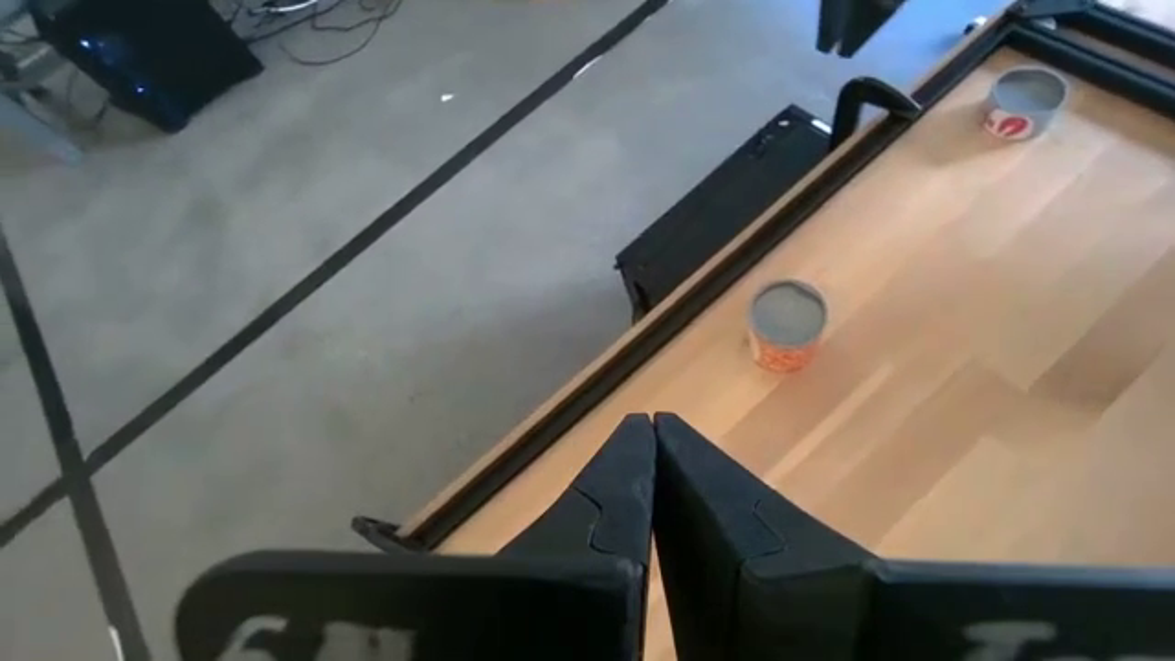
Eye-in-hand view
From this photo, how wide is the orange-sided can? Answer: 0.061 m.
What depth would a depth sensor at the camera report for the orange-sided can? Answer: 0.503 m.
